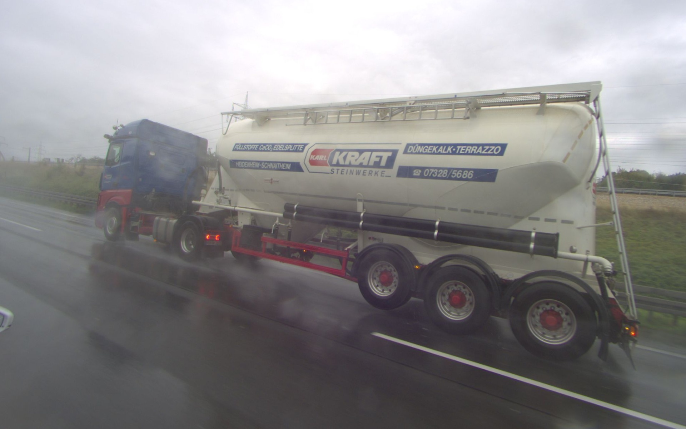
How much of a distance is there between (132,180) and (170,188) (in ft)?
3.52

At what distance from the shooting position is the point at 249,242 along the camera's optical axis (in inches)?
337

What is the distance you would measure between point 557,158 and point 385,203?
275 cm

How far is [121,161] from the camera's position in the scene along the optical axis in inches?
435

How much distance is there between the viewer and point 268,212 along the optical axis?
26.0ft

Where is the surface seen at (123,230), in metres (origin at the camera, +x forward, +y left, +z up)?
(10.57, 6.63, -0.17)

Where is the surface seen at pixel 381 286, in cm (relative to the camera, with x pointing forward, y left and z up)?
(713, -75, -121)

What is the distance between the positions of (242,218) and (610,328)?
27.3 feet

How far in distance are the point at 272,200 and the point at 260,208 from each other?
945mm

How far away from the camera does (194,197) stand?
11.3 meters

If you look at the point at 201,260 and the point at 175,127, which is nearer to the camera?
the point at 201,260

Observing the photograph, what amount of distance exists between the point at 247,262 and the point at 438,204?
4.81 metres

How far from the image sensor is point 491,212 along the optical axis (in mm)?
5500

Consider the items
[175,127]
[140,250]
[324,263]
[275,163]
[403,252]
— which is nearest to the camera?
[403,252]

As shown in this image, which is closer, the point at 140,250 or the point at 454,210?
the point at 454,210

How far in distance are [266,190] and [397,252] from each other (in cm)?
340

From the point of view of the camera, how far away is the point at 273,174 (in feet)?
25.3

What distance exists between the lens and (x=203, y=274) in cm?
791

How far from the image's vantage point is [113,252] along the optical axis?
11.1 m

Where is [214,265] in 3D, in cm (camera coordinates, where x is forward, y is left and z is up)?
(822, 304, -93)

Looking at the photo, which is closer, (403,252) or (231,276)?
(403,252)

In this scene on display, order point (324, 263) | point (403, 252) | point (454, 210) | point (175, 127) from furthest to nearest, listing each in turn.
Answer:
point (175, 127) → point (324, 263) → point (403, 252) → point (454, 210)

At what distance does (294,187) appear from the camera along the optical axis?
24.6 ft
